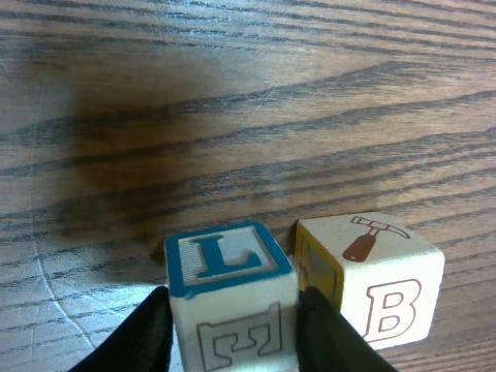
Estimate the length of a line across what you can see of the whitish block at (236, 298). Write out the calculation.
True size ≈ 2.8 cm
Edge pixels: (171, 304), (295, 293)
Size in the image = √((295 - 171)² + (304 - 293)²) = 124 px
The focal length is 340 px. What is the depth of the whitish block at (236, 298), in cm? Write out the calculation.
Distance = focal length × true size / size in the image = 340 × 2.8 / 124 = 7.7 cm
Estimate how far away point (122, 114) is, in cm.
8.6
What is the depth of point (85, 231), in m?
0.09
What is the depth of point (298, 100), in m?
0.10
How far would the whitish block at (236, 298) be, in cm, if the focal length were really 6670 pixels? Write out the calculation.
Distance = focal length × true size / size in the image = 6670 × 2.8 / 124 = 150.6 cm
